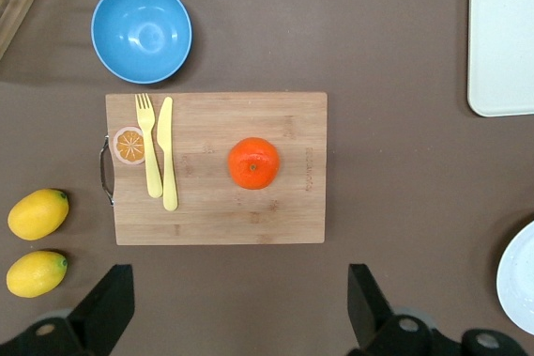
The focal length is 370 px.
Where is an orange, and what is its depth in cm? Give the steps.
Location: (254, 161)
Opposite edges: (254, 137), (254, 189)
Apparent size = 189 - 137 = 52 px
Physical size ≈ 7.3 cm
Depth = focal length · physical size / apparent size = 370 · 7.3 / 52 = 51.9 cm
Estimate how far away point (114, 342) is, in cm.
13.0
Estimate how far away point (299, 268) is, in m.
0.59
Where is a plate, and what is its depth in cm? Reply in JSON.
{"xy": [529, 271], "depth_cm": 59.5}
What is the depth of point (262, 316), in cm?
60.7
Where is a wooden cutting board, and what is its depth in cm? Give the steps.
Location: (219, 212)
Opposite edges: (114, 168), (325, 168)
Apparent size = 325 - 114 = 211 px
Physical size ≈ 32.3 cm
Depth = focal length · physical size / apparent size = 370 · 32.3 / 211 = 56.6 cm
